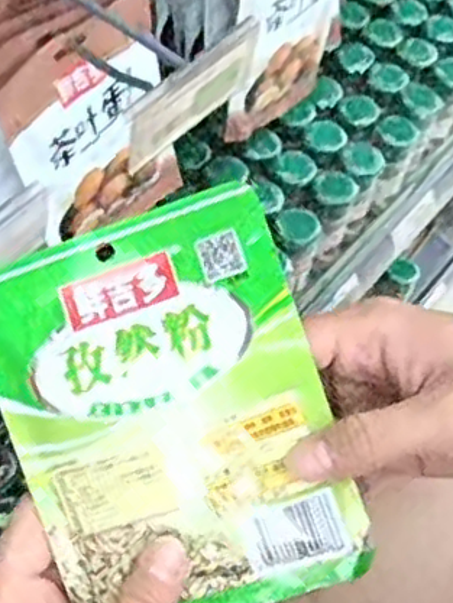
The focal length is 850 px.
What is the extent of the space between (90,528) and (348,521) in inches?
3.96

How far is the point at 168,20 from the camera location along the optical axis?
2.160ft

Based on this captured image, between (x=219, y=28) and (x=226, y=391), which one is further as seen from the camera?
(x=219, y=28)

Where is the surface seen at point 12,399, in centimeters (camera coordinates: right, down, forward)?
(-8.5, 3.9, 33.5)

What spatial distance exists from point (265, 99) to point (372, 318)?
0.38m

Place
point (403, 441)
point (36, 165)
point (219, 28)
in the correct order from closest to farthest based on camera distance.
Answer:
point (403, 441), point (36, 165), point (219, 28)

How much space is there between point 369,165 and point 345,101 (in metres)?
0.08

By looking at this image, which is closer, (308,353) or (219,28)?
(308,353)

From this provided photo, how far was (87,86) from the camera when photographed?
535 millimetres

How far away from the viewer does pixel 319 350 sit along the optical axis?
33.2 cm

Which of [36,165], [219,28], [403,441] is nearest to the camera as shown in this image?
[403,441]

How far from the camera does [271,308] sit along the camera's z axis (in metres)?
0.32

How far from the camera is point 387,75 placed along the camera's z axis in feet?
2.74

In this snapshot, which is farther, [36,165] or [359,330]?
[36,165]

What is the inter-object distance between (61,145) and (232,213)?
0.25 meters

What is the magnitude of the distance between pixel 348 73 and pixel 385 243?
0.576 ft

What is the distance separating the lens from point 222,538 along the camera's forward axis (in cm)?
32.6

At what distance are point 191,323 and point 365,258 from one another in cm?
56.6

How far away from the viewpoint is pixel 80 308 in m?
0.33

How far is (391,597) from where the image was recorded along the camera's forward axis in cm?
48.8

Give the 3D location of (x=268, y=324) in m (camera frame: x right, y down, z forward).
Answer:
(0.016, 0.009, 0.320)

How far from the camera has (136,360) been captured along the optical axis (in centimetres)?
32.4

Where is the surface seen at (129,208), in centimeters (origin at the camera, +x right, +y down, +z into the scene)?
(-7.1, -6.8, 62.5)
